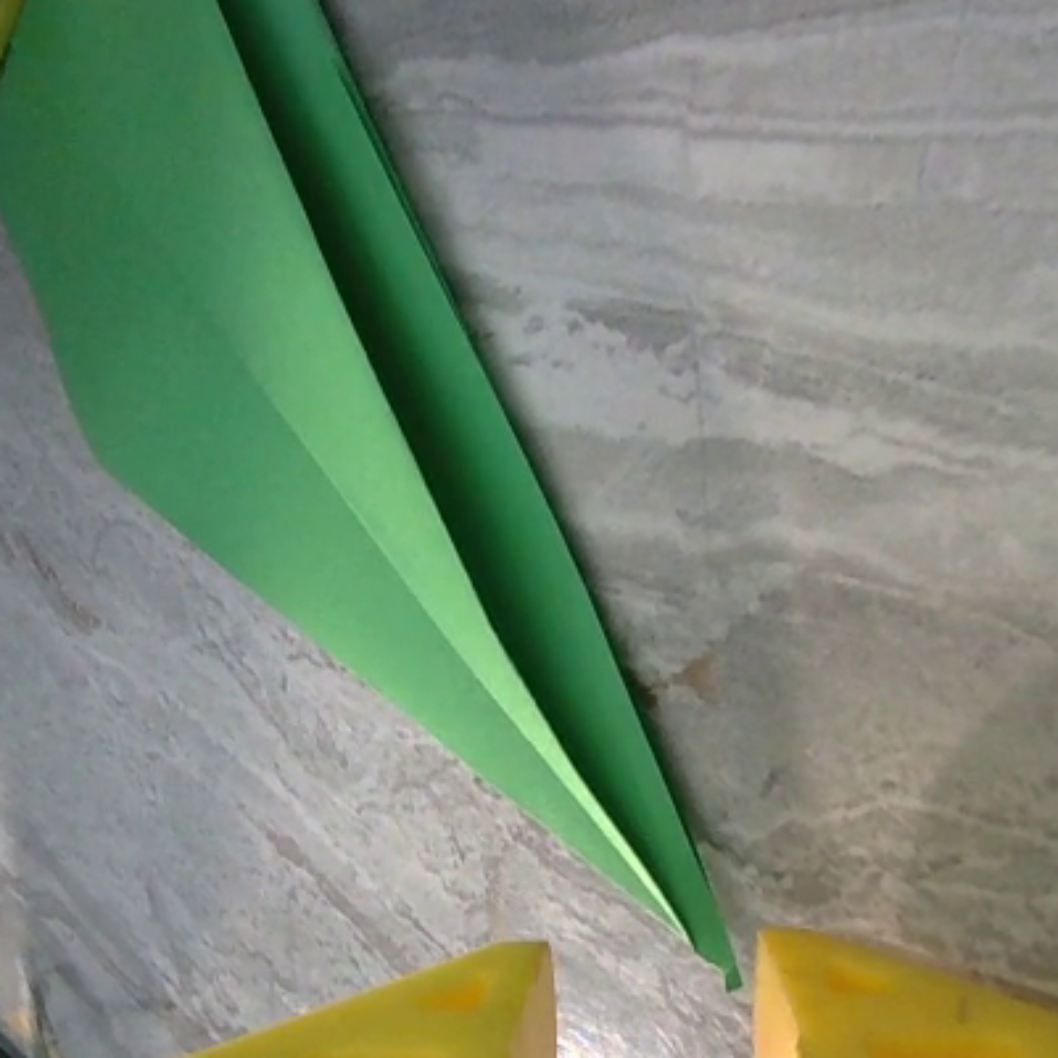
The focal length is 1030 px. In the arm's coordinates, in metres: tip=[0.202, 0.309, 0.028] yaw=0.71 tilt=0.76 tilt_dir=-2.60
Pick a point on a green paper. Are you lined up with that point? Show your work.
Green paper: pixel (275, 375)
Spot straight below the gripper: (733, 927)
Error right in the image ≈ -0.071 m
Error up in the image ≈ 0.049 m
Image right, in the arm's axes = (cos(yaw), sin(yaw)) = (cos(0.71), sin(0.71)) = (0.758, 0.652)
Image up, in the arm's axes = (-sin(yaw), cos(yaw)) = (-0.652, 0.758)
Move = error right * image right + error up * image up = -0.071 * (0.758, 0.652) + 0.049 * (-0.652, 0.758) = (-0.086, -0.009) m
New position = tip + move = (0.202, 0.309) + (-0.086, -0.009) = (0.116, 0.300) m
Length of the move = sqrt((-0.086)^2 + (-0.009)^2) = 0.086 m
Lined up (within 0.02 m)? 0.086 >= 0.02, so no
